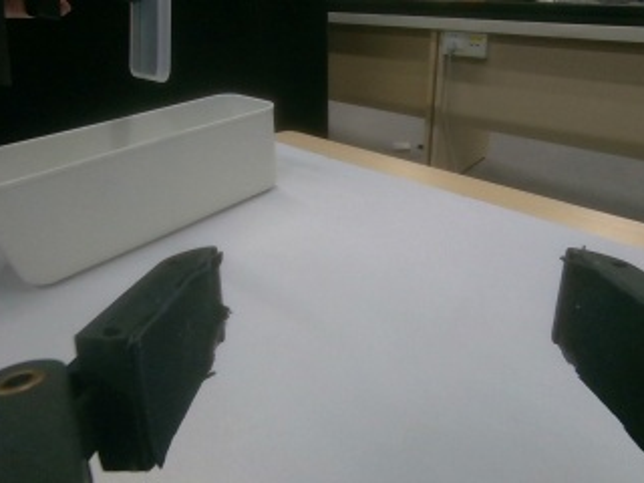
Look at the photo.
**Question:** Find the distance between pixel (610, 222) and the camera. Measure in mm. Roughly is fine. Return JSON.
**Answer:** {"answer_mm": 423}

**Question:** Which one is less deep in the scene, pixel (166, 236) or pixel (636, 103)? Return JSON.
**Answer:** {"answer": "pixel (166, 236)"}

**Question:** Pixel (594, 355) — depth? Measure in mm. Roughly is fine. Return JSON.
**Answer:** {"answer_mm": 84}

**Question:** How far back from the lens is pixel (498, 240)? Measure in mm. Roughly is fine. Return JSON.
**Answer:** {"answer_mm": 386}

